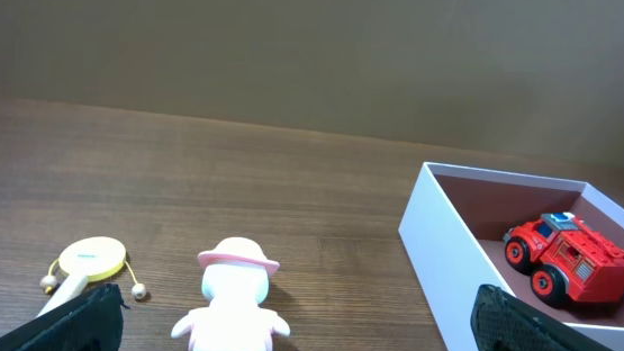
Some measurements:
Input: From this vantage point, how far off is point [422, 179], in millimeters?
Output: approx. 373 mm
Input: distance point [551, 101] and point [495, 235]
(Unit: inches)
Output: approx. 13.7 in
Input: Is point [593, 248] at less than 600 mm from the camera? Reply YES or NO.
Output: YES
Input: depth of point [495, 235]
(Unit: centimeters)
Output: approx. 43.4 cm
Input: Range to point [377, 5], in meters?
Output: approx. 0.533 m
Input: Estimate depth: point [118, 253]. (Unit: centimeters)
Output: approx. 31.1 cm
